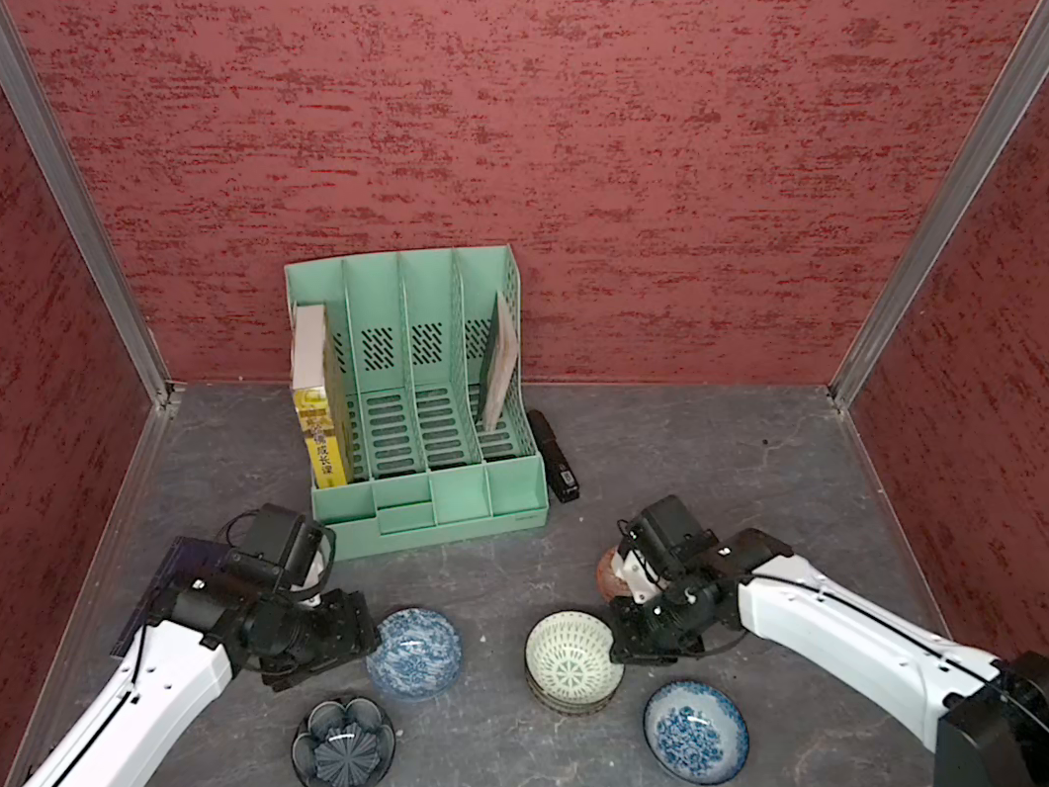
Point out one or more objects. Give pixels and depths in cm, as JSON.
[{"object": "dark flower pattern bowl", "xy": [341, 751], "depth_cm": 83.8}, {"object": "pink striped bowl", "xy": [595, 707], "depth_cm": 82.0}, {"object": "green plastic file organizer", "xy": [426, 376], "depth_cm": 122.4}, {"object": "thin pink booklet", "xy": [507, 339], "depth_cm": 104.0}, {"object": "yellow white book", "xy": [308, 323], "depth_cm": 93.3}]
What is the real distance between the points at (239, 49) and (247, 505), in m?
0.60
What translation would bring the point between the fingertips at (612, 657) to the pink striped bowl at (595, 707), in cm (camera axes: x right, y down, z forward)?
-2.5, 4.8, -3.0
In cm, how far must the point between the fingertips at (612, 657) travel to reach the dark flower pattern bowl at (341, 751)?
33.7
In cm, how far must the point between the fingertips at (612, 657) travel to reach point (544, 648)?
8.2
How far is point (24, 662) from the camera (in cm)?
91.0
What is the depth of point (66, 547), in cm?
100.0
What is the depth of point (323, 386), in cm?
86.3
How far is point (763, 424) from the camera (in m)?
1.19
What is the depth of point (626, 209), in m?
1.01
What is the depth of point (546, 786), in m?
0.83
